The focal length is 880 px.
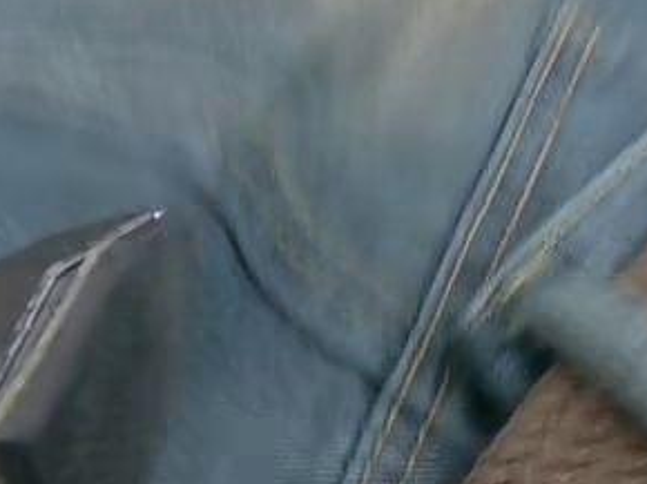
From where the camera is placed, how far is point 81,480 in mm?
72

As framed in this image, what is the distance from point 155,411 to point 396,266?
7.1cm

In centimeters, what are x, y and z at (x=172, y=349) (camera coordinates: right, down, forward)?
(-1.6, 1.1, 9.5)

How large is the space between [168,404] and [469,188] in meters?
0.09

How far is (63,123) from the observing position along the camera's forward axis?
0.16m

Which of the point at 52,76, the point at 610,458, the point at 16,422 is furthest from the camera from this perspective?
the point at 52,76

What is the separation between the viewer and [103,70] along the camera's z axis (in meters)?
0.16

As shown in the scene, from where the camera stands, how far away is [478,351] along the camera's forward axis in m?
0.14

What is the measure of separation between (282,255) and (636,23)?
0.321 feet

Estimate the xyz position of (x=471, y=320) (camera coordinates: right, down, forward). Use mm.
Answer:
(25, 13, 148)

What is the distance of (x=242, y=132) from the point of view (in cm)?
16.1

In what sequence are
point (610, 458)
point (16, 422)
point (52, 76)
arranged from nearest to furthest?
point (16, 422)
point (610, 458)
point (52, 76)

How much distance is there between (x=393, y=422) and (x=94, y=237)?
0.225ft

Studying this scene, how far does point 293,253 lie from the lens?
15.0 cm

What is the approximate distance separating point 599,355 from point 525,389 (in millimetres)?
14

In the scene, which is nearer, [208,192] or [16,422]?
[16,422]

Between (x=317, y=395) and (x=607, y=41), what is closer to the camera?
(x=317, y=395)

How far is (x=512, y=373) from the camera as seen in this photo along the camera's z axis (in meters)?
0.14

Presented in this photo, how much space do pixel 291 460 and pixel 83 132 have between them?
0.07 m

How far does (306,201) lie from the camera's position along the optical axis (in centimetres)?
15.6

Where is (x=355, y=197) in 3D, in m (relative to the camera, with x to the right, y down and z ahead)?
(0.006, -0.008, 0.158)

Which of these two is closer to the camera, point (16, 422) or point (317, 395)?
point (16, 422)

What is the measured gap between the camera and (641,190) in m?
0.17
